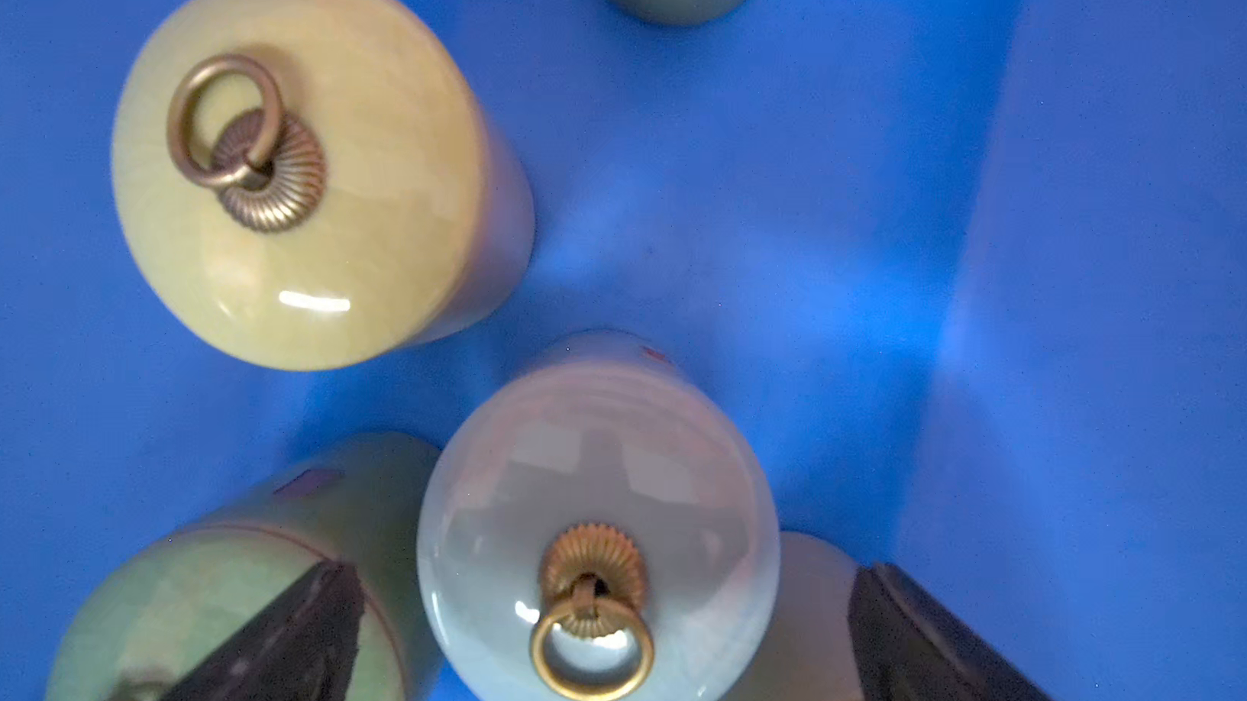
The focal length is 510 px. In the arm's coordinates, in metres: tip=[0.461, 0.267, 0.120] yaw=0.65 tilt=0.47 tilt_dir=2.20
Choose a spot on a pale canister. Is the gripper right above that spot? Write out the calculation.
Pale canister: at (589, 463)
Where the gripper would land: (617, 569)
Error right in the picture ≈ -0.006 m
Error up in the picture ≈ 0.020 m
Picture right, in the arm's axes = (cos(yaw), sin(yaw)) = (cos(0.65), sin(0.65)) = (0.796, 0.605)
Picture up, in the arm's axes = (-sin(yaw), cos(yaw)) = (-0.605, 0.796)
Move = error right · picture right + error up · picture up = -0.006 · (0.796, 0.605) + 0.020 · (-0.605, 0.796) = (-0.017, 0.012) m
Goal = tip + move = (0.461, 0.267) + (-0.017, 0.012) = (0.444, 0.279) m
Distance to move = √((-0.017)² + 0.012²) = 0.021 m
Lined up (within 0.02 m)? 0.021 ≥ 0.02, so no
